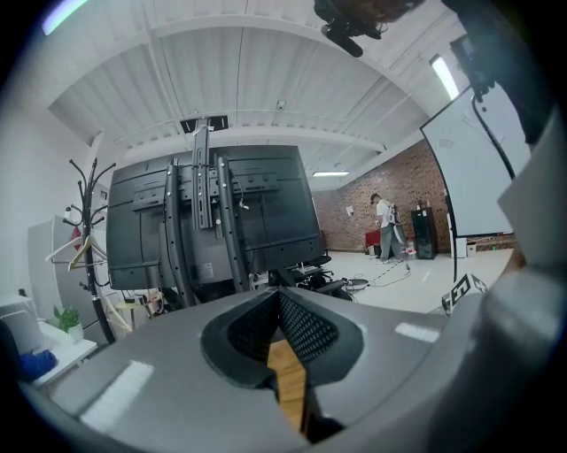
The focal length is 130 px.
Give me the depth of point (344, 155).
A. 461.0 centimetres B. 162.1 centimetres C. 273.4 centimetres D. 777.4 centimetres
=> C.
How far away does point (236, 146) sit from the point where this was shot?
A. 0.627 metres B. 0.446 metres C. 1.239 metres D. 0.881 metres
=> A.
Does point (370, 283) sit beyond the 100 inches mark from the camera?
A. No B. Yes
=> A.
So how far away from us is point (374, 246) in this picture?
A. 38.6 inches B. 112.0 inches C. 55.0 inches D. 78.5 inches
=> B.
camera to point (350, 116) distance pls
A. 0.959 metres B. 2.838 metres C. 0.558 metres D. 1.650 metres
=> D.
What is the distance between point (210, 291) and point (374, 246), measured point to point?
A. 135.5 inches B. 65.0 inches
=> A.
